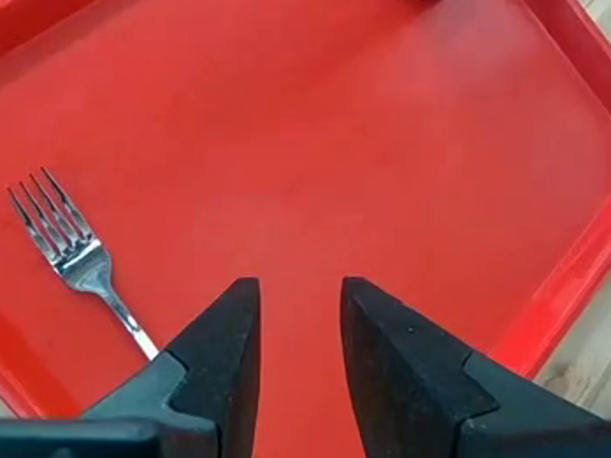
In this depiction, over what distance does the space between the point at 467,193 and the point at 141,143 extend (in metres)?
0.216

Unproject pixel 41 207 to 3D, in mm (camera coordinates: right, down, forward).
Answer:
(-132, -10, 273)

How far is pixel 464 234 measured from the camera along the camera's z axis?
381 millimetres

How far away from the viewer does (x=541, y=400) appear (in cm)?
6.5

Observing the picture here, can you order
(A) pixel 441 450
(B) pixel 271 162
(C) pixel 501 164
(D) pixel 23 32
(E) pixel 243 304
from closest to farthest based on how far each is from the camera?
(A) pixel 441 450, (E) pixel 243 304, (D) pixel 23 32, (B) pixel 271 162, (C) pixel 501 164

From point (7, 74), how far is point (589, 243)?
0.388 metres

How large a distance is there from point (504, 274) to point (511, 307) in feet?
0.072

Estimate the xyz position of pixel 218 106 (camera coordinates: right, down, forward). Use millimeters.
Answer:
(-50, -71, 322)

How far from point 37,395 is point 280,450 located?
12.9cm

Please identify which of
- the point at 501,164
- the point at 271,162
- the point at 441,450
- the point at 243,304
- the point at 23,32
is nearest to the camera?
the point at 441,450

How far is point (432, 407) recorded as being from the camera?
67 millimetres

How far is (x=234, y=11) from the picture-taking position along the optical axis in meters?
0.335

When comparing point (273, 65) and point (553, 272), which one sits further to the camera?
point (553, 272)

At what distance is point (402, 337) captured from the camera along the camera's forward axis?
0.266 feet

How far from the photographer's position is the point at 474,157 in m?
0.395

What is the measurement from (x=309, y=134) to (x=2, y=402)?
0.717ft

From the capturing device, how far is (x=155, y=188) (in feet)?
0.985

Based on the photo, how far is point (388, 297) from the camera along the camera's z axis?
0.099 metres

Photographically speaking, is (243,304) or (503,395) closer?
(503,395)

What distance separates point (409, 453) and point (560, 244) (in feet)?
1.237

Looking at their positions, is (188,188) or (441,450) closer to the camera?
(441,450)

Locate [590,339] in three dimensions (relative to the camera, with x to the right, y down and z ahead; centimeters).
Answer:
(19.6, 7.6, 41.3)

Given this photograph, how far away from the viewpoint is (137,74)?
0.305 metres
